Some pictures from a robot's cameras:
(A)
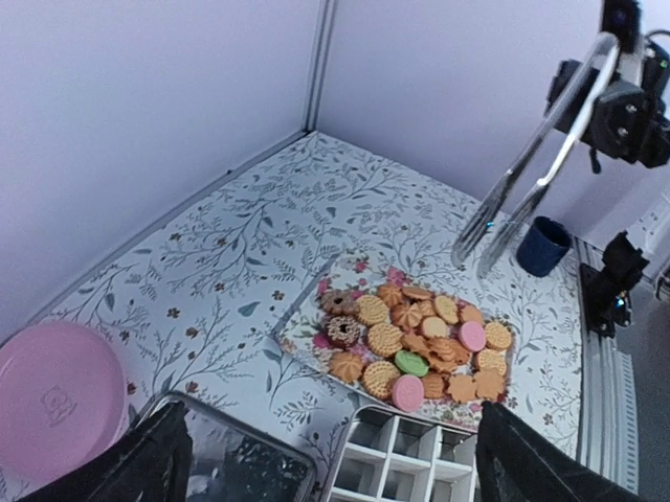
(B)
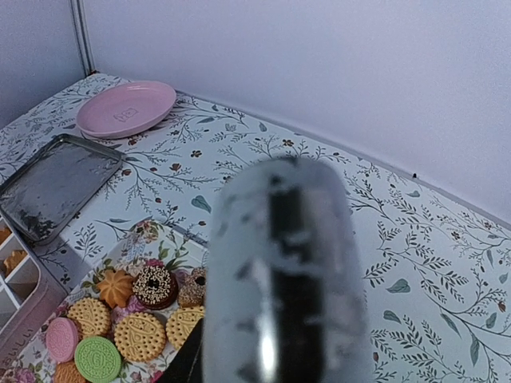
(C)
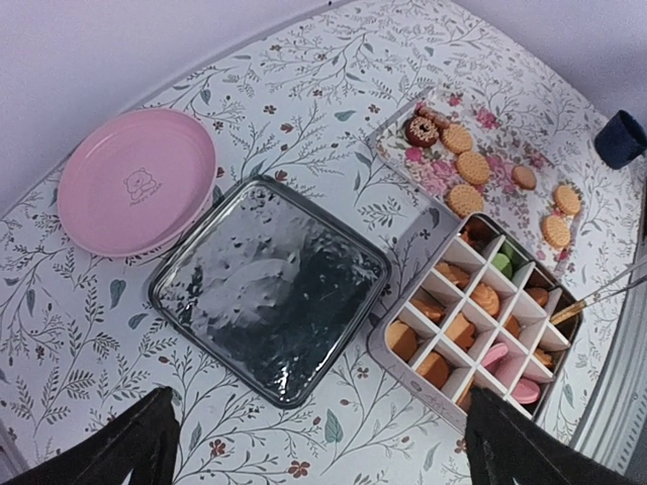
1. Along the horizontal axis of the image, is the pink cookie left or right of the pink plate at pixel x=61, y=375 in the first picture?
right
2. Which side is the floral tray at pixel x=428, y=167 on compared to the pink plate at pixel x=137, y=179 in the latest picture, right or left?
right
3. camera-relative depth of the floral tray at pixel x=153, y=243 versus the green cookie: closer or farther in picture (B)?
farther
